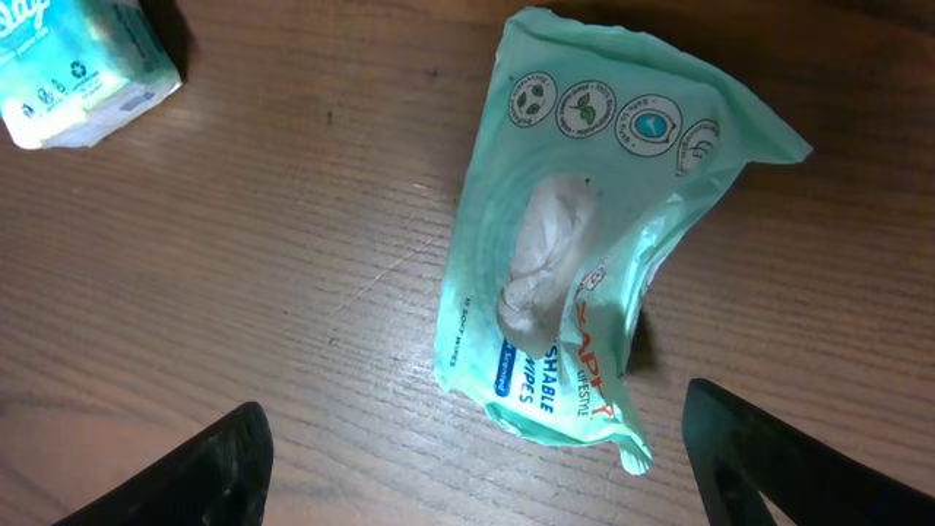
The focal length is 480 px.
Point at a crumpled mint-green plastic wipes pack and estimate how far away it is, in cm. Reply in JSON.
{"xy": [576, 250], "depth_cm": 11.6}
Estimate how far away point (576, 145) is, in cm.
11.2
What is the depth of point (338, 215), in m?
0.165
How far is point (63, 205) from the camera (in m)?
0.191
